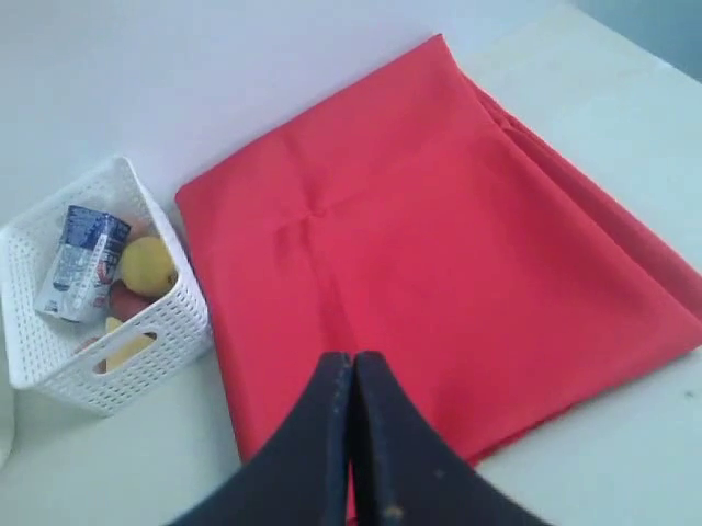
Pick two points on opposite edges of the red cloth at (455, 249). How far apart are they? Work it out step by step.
Actual size: about 33.5 cm
Endpoints: (221, 371), (589, 180)
Apparent size = sqrt((589 - 221)^2 + (371 - 180)^2) = 415 px
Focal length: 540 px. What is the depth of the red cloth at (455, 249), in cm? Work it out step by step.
Distance = focal length * actual size / apparent size = 540 * 33.5 / 415 = 43.6 cm
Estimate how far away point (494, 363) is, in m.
0.382
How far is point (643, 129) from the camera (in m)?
0.479
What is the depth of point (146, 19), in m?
0.430
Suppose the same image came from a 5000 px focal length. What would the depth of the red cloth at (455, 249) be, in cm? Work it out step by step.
Distance = focal length * actual size / apparent size = 5000 * 33.5 / 415 = 403.6 cm
